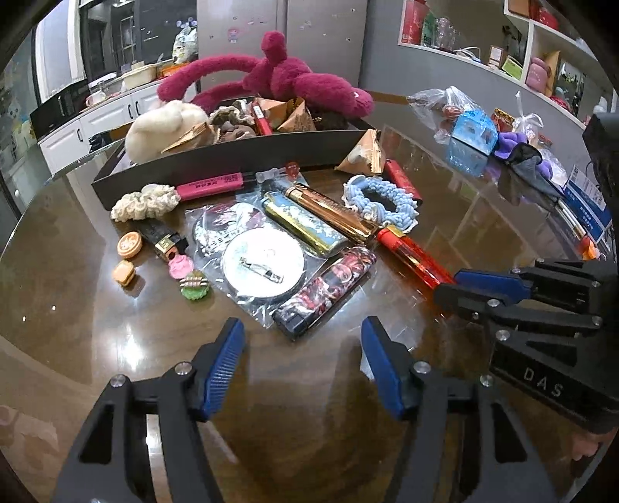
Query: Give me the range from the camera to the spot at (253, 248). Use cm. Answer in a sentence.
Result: The spot at (253, 248) sits about 15.4 cm away.
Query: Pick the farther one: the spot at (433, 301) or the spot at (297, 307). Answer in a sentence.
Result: The spot at (433, 301) lies farther out.
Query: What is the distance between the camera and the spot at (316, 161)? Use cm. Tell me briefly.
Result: 23.4 cm.
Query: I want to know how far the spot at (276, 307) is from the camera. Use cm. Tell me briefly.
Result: Depth: 13.9 cm.
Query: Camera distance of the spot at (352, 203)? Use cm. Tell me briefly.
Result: 18.8 cm or so.
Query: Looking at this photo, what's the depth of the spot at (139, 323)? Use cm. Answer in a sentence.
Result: It's about 12.6 cm away.
